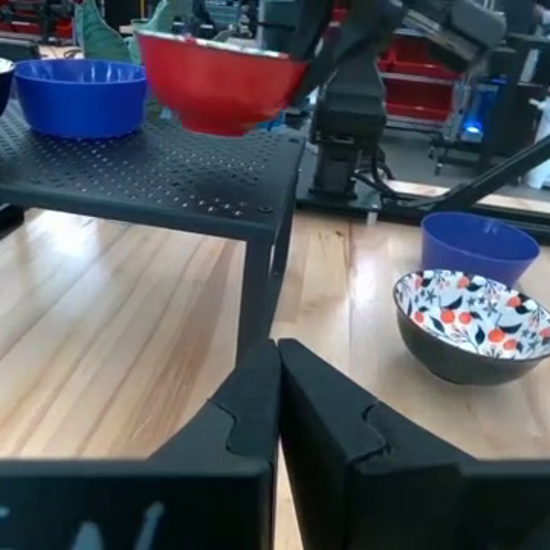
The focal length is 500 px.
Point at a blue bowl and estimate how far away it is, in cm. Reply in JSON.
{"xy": [80, 93], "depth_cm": 36.7}
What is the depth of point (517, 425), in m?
0.349
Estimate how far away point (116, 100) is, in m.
0.385
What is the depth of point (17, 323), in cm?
40.5
